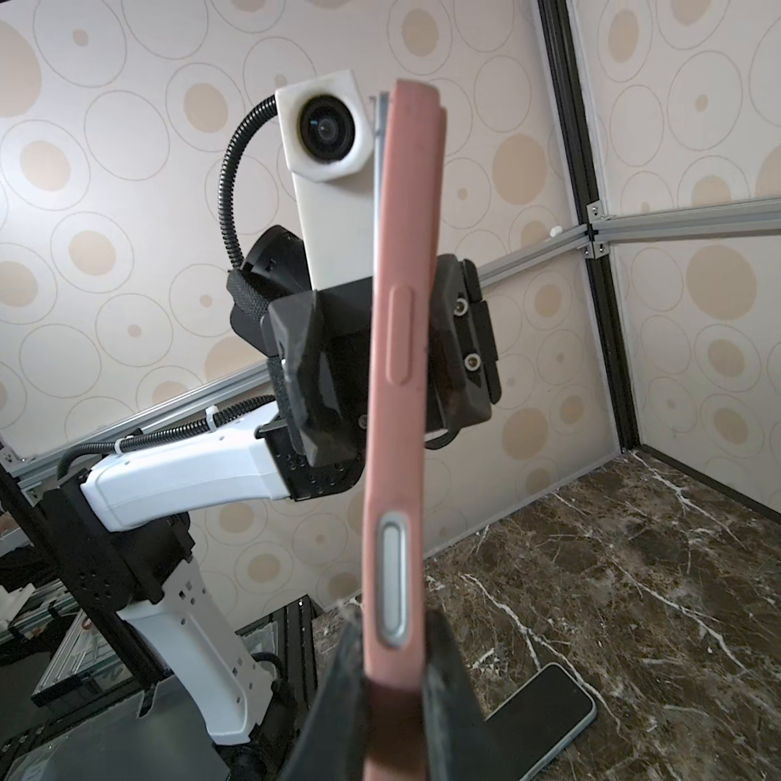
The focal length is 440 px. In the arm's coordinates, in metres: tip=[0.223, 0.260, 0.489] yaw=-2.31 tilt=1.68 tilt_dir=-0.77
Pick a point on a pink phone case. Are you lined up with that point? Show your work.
Pink phone case: pixel (405, 237)
Going straight down, the gripper lands: below the picture
Error right in the picture ≈ 0.025 m
Error up in the picture ≈ 0.015 m
Picture right, in the arm's axes = (cos(yaw), sin(yaw)) = (cos(-2.31), sin(-2.31)) = (-0.674, -0.739)
Picture up, in the arm's axes = (-sin(yaw), cos(yaw)) = (0.739, -0.674)
Move = error right × picture right + error up × picture up = 0.025 × (-0.674, -0.739) + 0.015 × (0.739, -0.674) = (-0.006, -0.029) m
New position = tip + move = (0.223, 0.260) + (-0.006, -0.029) = (0.217, 0.231) m
Length of the move = √((-0.006)² + (-0.029)²) = 0.030 m
Lined up (within 0.02 m)? 0.030 ≥ 0.02, so no
